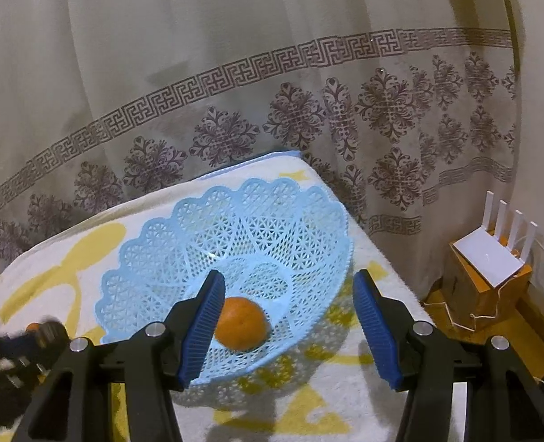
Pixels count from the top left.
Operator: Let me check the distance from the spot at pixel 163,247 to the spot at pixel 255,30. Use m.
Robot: 0.412 m
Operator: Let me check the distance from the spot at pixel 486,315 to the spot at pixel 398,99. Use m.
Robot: 0.698 m
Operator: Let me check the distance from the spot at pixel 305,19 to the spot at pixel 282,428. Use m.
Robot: 0.523 m
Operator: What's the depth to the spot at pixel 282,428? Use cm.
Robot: 13.1 cm
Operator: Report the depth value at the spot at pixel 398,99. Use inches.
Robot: 16.8 in
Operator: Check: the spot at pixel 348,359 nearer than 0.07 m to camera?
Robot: Nope
